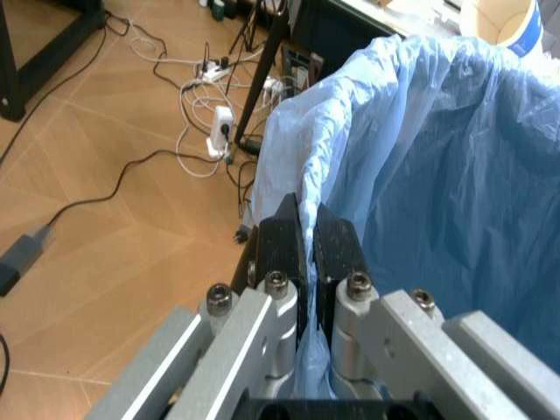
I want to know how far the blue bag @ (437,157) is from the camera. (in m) 0.182 meters
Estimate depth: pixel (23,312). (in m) 0.707 meters
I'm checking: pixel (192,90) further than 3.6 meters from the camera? no
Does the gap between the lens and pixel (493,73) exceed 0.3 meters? no
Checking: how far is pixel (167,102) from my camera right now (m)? 1.369 meters
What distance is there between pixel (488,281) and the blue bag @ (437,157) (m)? 0.078 meters
